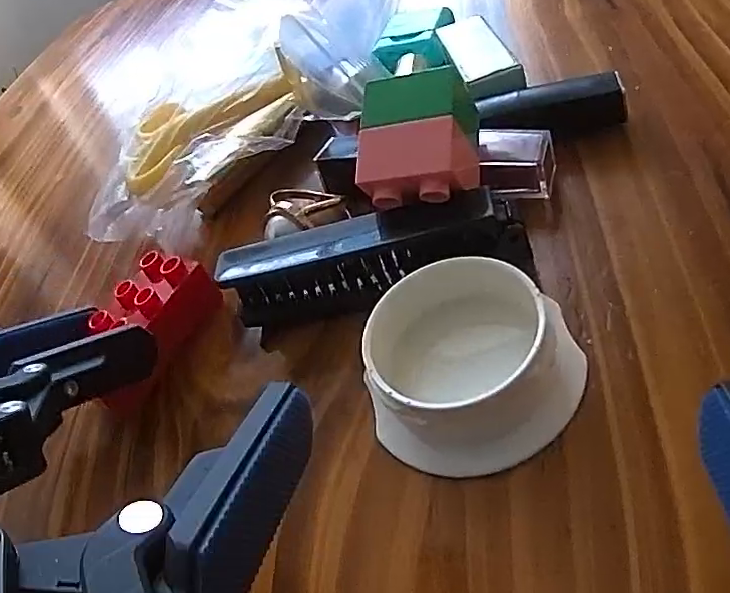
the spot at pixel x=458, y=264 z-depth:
0.174 m
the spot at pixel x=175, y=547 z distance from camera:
0.077 m
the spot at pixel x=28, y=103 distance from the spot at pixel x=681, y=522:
0.680 m
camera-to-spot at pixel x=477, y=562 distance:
0.141 m
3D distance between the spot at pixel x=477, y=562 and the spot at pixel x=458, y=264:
0.082 m
